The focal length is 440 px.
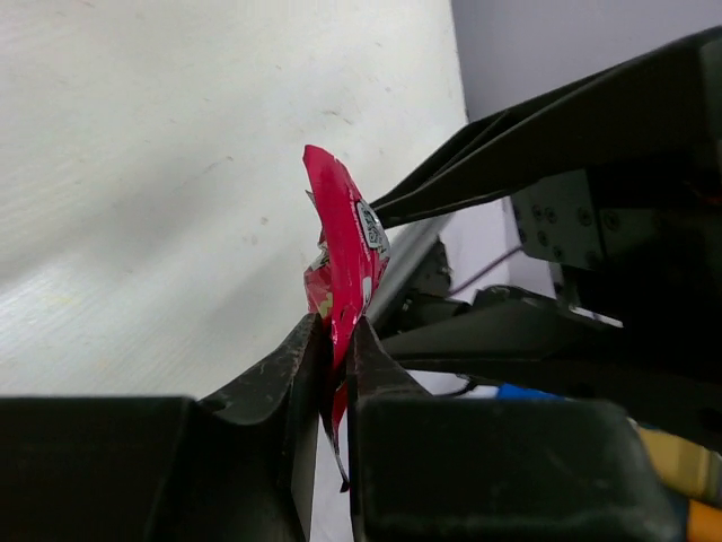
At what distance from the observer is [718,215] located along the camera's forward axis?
10.4cm

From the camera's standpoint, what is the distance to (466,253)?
1.959ft

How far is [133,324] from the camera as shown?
0.780ft

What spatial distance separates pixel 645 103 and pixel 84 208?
223 mm

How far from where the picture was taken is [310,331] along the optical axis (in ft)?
0.412

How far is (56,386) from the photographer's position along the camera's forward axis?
211 millimetres

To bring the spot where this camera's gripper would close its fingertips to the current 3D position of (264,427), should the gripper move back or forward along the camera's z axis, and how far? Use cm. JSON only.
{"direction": "back", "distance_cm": 8.7}

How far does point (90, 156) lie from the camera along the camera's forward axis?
20.8cm

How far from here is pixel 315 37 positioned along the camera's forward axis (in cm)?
31.3

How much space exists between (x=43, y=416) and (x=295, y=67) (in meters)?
0.310

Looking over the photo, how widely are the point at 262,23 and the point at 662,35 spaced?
408 millimetres

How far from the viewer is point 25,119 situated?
0.186 metres

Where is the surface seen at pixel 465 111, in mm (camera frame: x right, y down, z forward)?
(137, -199, 536)

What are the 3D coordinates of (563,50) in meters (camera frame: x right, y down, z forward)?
(0.235, -0.250, 0.488)

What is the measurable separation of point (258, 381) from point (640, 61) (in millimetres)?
105

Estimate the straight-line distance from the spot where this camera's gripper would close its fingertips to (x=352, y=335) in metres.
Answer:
0.029

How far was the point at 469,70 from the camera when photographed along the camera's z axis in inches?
21.63

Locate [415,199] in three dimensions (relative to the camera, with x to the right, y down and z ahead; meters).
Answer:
(0.021, -0.025, 0.144)

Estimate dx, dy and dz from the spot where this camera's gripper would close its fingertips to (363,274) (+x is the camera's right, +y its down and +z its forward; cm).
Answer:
(0.8, -1.7, -2.6)

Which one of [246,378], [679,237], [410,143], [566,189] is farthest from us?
[410,143]

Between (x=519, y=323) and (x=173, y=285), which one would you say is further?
(x=173, y=285)

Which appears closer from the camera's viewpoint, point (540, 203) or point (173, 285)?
point (540, 203)

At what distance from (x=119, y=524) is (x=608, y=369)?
0.132 metres

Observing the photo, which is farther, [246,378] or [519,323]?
[519,323]

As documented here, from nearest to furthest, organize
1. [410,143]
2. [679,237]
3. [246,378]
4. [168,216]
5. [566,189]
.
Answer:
[246,378]
[679,237]
[566,189]
[168,216]
[410,143]

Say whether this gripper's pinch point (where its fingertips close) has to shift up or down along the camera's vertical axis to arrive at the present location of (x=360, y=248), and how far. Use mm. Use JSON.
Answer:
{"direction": "up", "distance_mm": 24}

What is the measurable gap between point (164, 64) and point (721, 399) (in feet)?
0.870
